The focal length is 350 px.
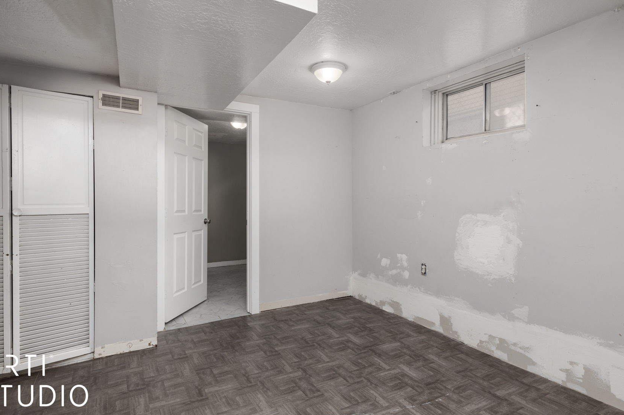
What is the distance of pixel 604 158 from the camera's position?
2.03 meters

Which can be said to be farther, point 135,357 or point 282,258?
point 282,258

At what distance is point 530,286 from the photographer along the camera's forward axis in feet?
7.90

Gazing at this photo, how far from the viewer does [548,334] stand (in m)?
2.29

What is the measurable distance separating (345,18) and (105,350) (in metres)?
2.91

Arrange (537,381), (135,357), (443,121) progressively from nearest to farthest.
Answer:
(537,381)
(135,357)
(443,121)

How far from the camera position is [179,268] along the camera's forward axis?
3.47 metres

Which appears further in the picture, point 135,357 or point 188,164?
point 188,164

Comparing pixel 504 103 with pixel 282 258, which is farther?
pixel 282 258

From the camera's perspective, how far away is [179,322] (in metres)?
3.37

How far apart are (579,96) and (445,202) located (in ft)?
4.00

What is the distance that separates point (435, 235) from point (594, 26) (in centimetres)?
183

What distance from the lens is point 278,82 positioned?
3.18 m

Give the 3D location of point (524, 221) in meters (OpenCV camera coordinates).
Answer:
(1.50, 0.10, 2.44)

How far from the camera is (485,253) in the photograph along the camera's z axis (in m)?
2.71

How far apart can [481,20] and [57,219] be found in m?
3.12

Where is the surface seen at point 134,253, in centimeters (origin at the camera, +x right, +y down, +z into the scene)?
(-141, 37, 277)

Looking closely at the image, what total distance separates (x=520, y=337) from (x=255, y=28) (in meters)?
2.61

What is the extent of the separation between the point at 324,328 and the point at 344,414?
126 cm

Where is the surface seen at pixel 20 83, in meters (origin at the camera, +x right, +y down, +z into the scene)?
(-2.06, -0.88, 2.44)

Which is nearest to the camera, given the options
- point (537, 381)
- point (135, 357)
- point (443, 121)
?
point (537, 381)

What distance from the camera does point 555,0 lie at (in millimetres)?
1882

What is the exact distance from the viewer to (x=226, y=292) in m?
4.44
